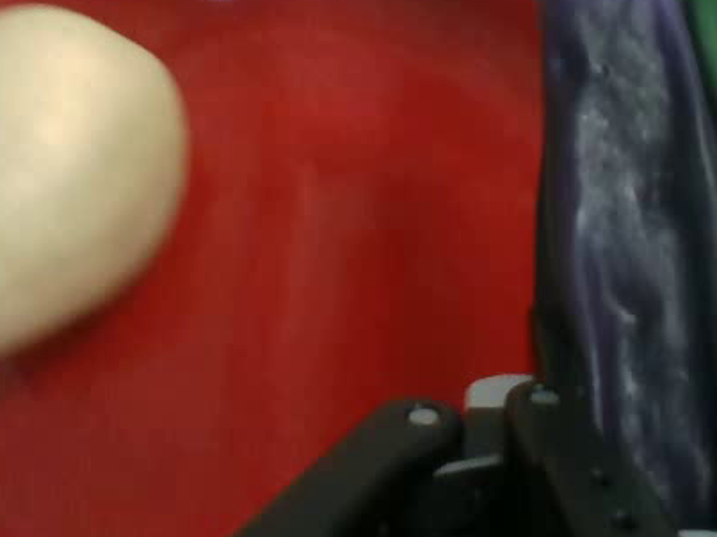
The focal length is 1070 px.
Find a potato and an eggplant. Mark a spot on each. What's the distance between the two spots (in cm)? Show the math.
Potato: at (27, 173), depth ≈ 25.6 cm
Eggplant: at (628, 192), depth ≈ 16.5 cm
Gap across the image ≈ 12.8 cm
Depth gap = 25.6 − 16.5 = 9.1 cm
Total distance = √(gap across the image² + depth gap²) = √(12.8² + 9.1²) = 15.7 cm
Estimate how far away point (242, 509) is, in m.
0.29
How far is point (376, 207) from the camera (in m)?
0.31
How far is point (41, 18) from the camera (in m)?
0.27
